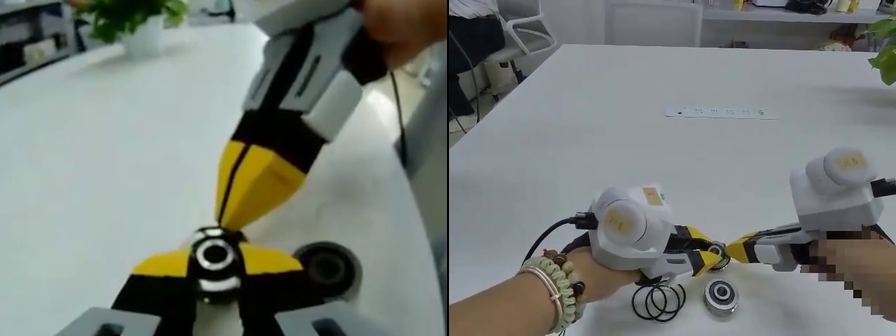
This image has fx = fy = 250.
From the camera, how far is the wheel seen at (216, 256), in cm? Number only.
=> 12.8
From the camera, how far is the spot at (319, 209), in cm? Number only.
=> 17.5
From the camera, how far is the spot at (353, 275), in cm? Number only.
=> 10.6
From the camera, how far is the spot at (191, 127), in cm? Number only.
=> 29.1
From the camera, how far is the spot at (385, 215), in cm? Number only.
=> 16.1
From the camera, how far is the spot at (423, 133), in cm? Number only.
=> 20.5
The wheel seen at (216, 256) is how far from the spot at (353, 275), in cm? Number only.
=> 7.2
